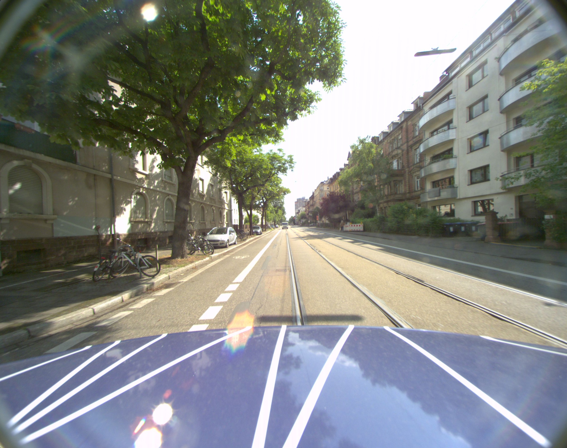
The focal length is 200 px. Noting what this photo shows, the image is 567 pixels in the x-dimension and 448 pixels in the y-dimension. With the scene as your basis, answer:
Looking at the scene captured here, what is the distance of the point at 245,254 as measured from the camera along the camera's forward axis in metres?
11.6

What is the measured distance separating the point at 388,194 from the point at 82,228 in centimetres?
3234

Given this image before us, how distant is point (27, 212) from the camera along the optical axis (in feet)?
22.7

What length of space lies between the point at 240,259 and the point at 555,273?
11.0 metres

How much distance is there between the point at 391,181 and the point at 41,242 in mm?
31597

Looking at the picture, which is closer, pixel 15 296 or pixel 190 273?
pixel 15 296

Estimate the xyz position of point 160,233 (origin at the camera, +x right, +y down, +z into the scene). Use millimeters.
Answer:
(-8678, 528, 13951)

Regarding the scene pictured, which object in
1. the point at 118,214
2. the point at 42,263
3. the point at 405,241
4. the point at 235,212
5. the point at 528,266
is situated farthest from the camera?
the point at 235,212

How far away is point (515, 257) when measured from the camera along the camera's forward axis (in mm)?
8031

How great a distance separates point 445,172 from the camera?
21109 mm

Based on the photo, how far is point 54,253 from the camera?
24.7 ft

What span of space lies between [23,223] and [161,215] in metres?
7.59

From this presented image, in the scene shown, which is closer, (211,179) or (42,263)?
(42,263)

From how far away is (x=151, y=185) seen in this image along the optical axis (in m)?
13.2

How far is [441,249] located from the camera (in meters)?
11.2

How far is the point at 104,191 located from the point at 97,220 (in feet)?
4.88

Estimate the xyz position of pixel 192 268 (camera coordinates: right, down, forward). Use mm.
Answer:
(-3656, 1679, 7917)

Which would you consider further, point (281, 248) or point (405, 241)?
point (405, 241)

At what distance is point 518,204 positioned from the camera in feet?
48.6

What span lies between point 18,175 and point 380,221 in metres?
26.7

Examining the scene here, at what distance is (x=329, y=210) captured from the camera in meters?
44.6

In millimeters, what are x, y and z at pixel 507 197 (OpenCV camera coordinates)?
(17119, -2194, 15292)

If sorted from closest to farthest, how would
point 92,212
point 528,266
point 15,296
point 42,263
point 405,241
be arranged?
point 15,296, point 528,266, point 42,263, point 92,212, point 405,241
